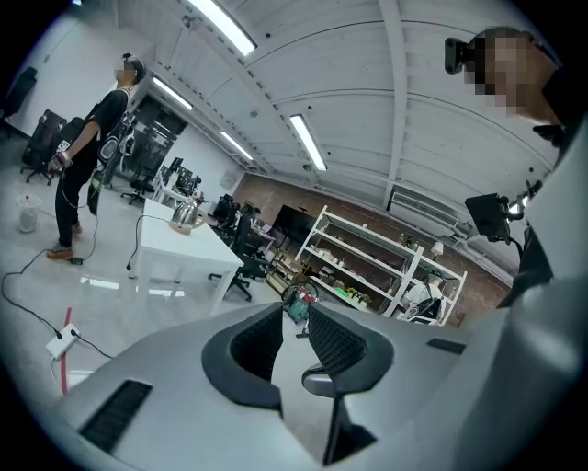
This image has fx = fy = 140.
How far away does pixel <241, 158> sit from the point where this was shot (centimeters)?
498.6 cm
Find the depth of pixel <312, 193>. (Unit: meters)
4.106 m
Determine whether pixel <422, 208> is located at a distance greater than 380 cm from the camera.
Nope
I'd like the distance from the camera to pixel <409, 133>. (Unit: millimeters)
1271 mm
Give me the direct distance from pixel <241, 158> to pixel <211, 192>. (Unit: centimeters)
181.2 cm
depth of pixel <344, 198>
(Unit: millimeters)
3550 mm
